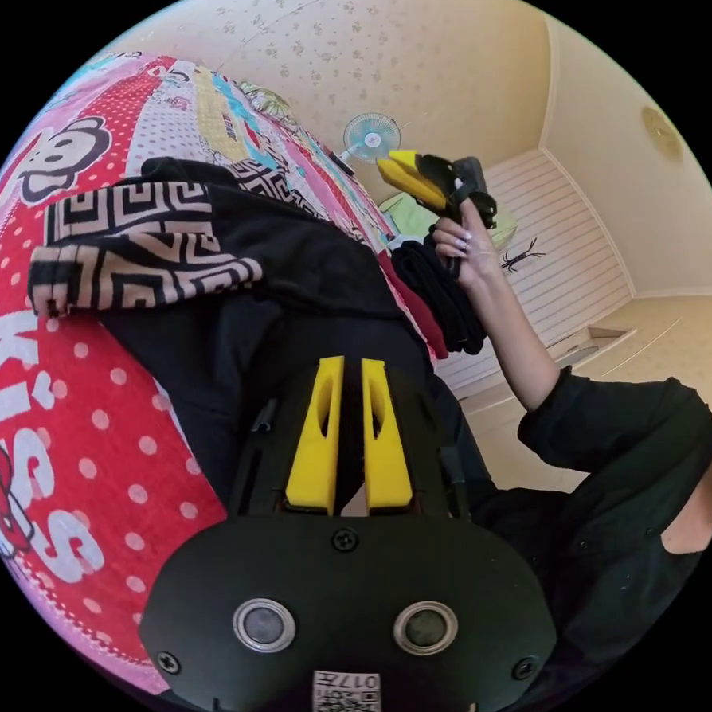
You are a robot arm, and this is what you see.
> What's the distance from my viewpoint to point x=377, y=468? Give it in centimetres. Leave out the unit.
6.8
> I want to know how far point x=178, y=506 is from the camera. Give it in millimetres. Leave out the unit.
64
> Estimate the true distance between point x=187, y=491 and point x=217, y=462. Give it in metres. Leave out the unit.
0.020
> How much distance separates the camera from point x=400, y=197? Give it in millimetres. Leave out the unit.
2009
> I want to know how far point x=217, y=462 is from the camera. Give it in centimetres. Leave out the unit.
8.4
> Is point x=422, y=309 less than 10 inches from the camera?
No
